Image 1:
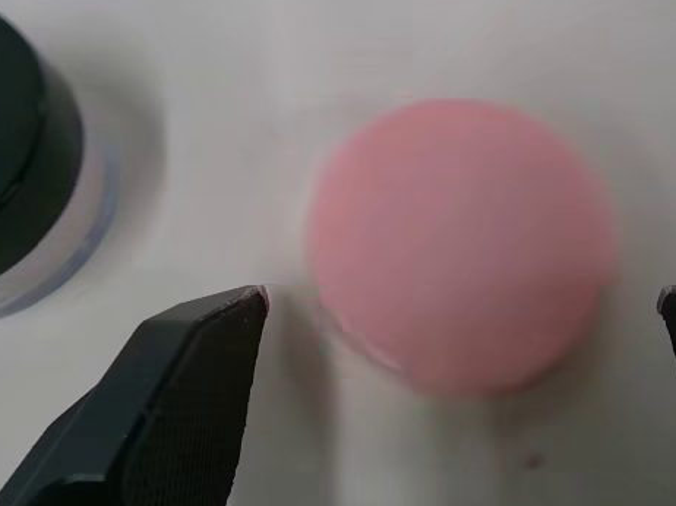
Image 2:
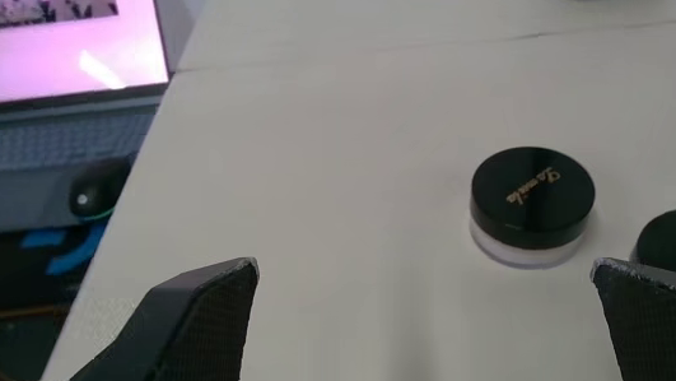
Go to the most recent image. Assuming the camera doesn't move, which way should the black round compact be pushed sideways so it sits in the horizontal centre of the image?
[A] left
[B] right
A
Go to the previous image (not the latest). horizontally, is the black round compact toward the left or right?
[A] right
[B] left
B
